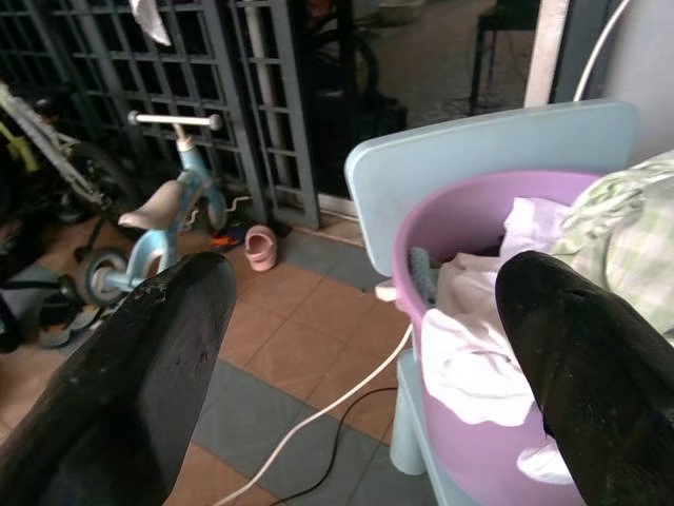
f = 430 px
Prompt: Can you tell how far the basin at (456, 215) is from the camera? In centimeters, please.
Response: 51.4 cm

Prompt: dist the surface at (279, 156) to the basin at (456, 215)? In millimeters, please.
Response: 940 mm

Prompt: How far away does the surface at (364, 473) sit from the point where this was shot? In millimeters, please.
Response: 869 mm

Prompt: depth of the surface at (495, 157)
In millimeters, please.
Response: 533 mm

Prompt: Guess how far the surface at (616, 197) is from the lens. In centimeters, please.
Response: 38.3 cm

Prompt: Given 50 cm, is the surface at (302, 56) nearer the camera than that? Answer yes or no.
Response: No

